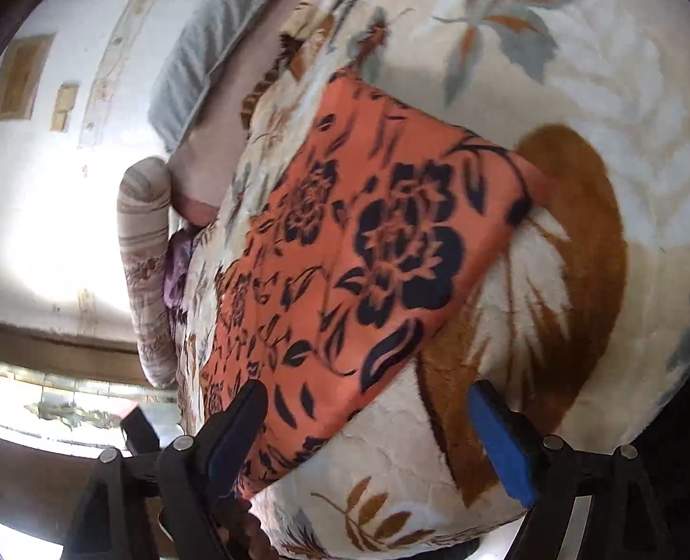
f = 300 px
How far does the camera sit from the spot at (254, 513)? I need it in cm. 28.1 cm
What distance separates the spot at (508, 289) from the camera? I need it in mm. 107 mm
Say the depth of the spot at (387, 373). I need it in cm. 13.0 cm
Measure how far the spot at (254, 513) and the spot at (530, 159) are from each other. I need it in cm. 44.8 cm
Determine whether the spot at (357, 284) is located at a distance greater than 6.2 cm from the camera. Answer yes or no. yes
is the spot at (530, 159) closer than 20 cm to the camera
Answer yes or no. yes
